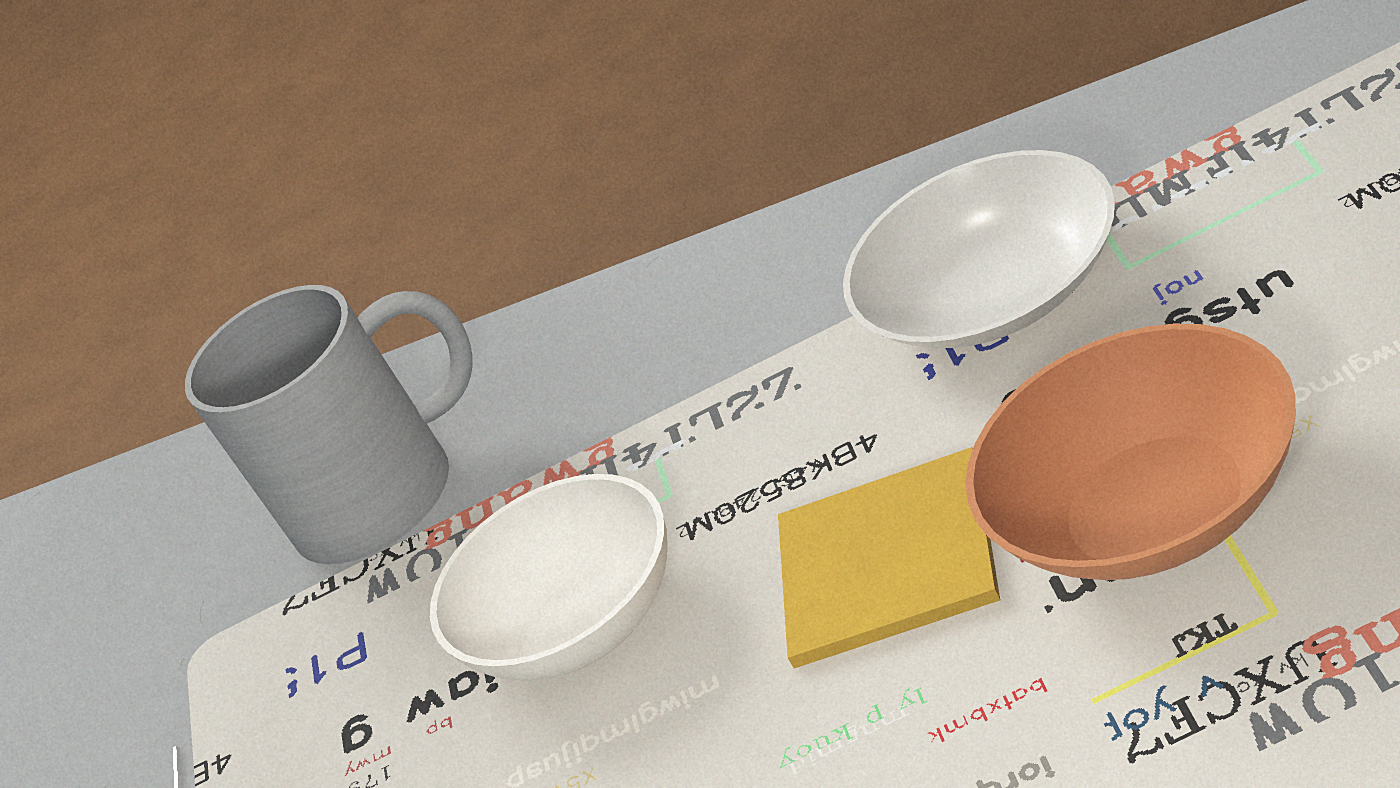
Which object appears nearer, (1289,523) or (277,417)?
(1289,523)

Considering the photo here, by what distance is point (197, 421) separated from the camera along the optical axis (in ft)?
8.79

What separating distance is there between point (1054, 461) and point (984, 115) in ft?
5.05

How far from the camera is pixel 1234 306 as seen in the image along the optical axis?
1.03 meters

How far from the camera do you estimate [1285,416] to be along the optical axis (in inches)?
36.38

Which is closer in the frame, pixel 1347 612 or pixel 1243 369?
pixel 1347 612

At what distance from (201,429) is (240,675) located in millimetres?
198

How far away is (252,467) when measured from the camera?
112.4 centimetres

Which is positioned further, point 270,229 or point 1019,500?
point 270,229

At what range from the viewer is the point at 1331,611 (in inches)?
35.04

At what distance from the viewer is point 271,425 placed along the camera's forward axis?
110.2cm

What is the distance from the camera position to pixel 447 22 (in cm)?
310.9

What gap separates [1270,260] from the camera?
40.90 inches

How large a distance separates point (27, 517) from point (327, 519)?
0.23 meters

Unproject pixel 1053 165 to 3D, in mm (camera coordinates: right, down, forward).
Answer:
(148, -95, 1108)

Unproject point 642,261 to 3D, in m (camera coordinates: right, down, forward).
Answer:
(-0.027, -0.061, 1.230)

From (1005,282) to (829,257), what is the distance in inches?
4.08
